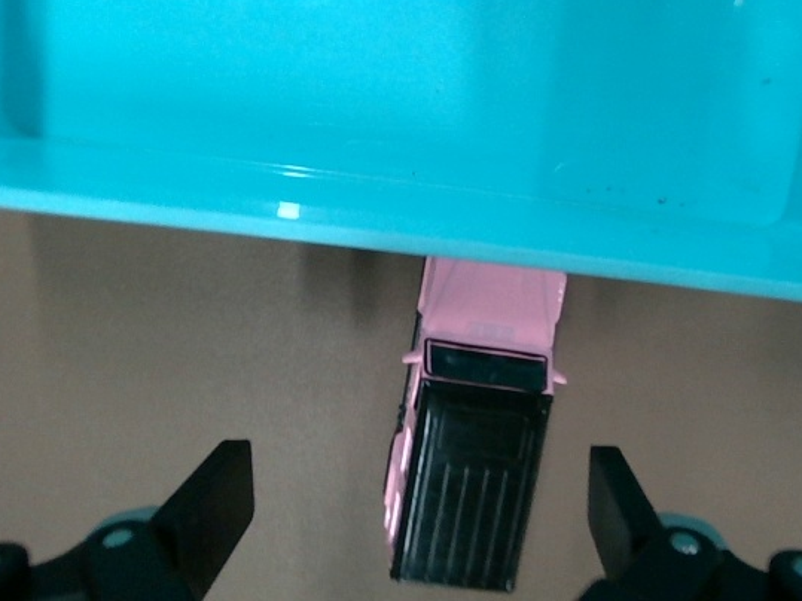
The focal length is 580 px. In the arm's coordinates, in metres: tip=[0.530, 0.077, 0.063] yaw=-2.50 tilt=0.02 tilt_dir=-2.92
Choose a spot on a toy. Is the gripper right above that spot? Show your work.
Toy: pixel (475, 467)
Where the gripper would land: (426, 439)
Offset right in the image ≈ 0.015 m
Offset up in the image ≈ -0.010 m
Image right, in the arm's axes = (cos(yaw), sin(yaw)) = (cos(-2.50), sin(-2.50)) = (-0.801, -0.598)
Image up, in the arm's axes = (-sin(yaw), cos(yaw)) = (0.598, -0.801)
Move = offset right × image right + offset up × image up = 0.015 × (-0.801, -0.598) + (-0.010) × (0.598, -0.801) = (-0.018, -0.001) m
Goal = tip + move = (0.530, 0.077) + (-0.018, -0.001) = (0.512, 0.076) m
Length of the move = √((-0.018)² + (-0.001)²) = 0.018 m
Lined up (within 0.02 m)? 0.018 < 0.02, so yes
